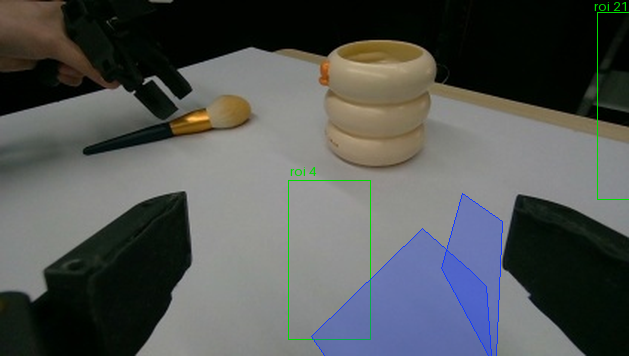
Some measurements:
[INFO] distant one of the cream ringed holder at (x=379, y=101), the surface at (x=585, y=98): the surface at (x=585, y=98)
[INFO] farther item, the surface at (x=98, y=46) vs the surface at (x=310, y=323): the surface at (x=98, y=46)
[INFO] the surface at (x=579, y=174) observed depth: 289mm
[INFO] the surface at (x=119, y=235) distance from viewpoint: 65mm
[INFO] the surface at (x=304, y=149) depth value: 351mm
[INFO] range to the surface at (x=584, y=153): 314mm
